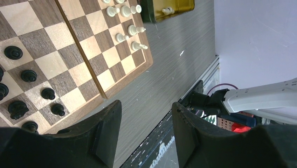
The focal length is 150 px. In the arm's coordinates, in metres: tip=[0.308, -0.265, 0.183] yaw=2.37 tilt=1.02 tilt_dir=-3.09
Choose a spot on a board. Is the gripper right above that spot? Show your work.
Board: at (105, 57)
Going straight down, the gripper lands at: (82, 84)
Offset right in the image ≈ 0.043 m
Offset up in the image ≈ 0.042 m
Image right, in the arm's axes = (cos(yaw), sin(yaw)) = (cos(2.37), sin(2.37)) = (-0.717, 0.697)
Image up, in the arm's axes = (-sin(yaw), cos(yaw)) = (-0.697, -0.717)
Move = offset right × image right + offset up × image up = 0.043 × (-0.717, 0.697) + 0.042 × (-0.697, -0.717) = (-0.060, 0.000) m
Goal = tip + move = (0.308, -0.265) + (-0.060, 0.000) = (0.248, -0.265) m
Length of the move = √((-0.060)² + 0.000²) = 0.060 m
Lined up (within 0.02 m)? 0.060 ≥ 0.02, so no
